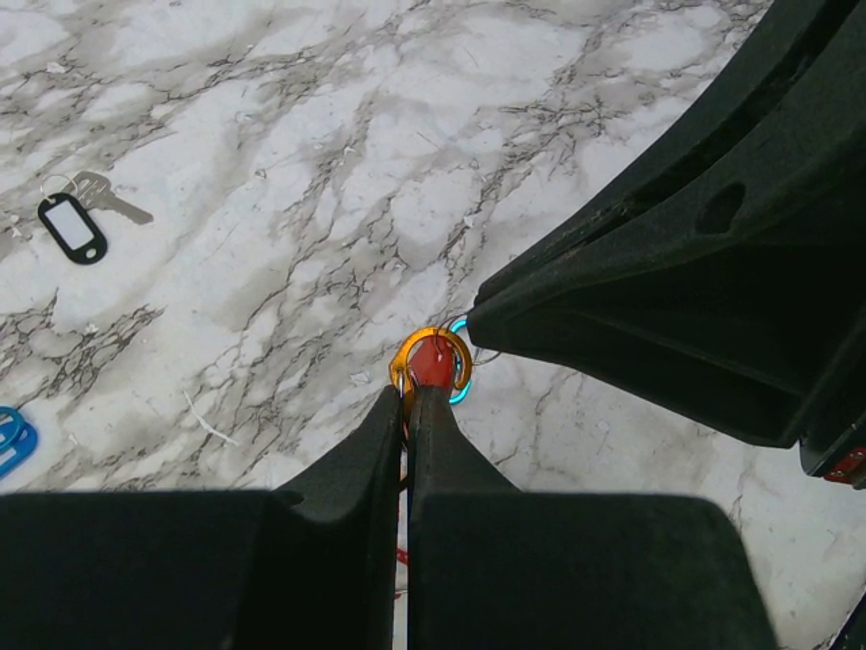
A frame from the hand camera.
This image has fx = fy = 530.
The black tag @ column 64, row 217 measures 2 centimeters across.
